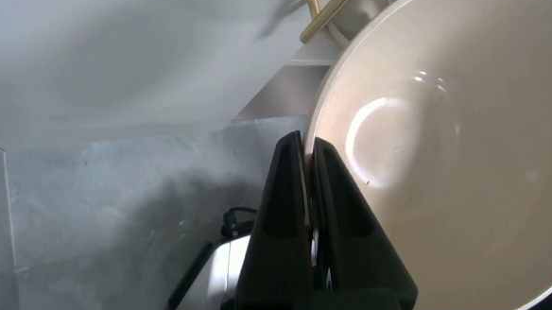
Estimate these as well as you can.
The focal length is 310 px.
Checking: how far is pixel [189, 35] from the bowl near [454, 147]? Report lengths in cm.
~24.2cm

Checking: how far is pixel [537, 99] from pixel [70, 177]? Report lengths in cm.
~74.6cm

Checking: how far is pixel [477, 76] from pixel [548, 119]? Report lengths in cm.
~4.0cm

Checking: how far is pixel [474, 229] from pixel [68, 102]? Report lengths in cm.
~45.0cm

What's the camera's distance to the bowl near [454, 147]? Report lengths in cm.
~17.2cm

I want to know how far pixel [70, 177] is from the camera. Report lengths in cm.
~64.0cm

